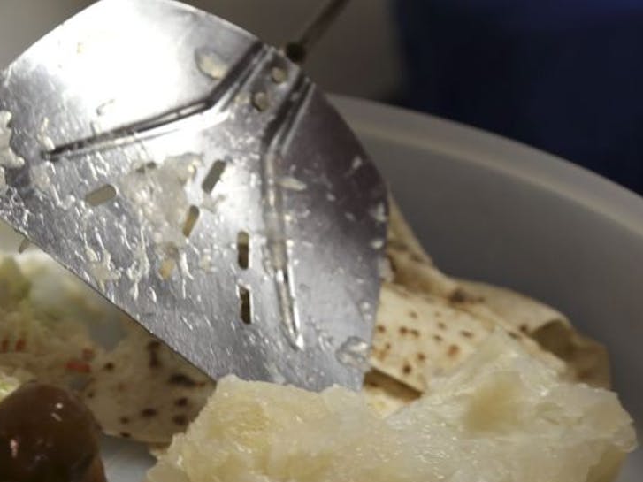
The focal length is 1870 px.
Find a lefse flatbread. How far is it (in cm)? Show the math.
Location: (398, 345)
Endpoints: (84, 394), (556, 311)
Apparent size = sqrt((556 - 84)**2 + (394 - 311)**2) = 479 px
Actual size ~ 11.9 cm
Distance = focal length * actual size / apparent size = 1870 * 11.9 / 479 = 46.5 cm
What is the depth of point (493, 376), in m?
0.427
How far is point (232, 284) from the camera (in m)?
0.441
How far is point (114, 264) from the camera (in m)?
0.425
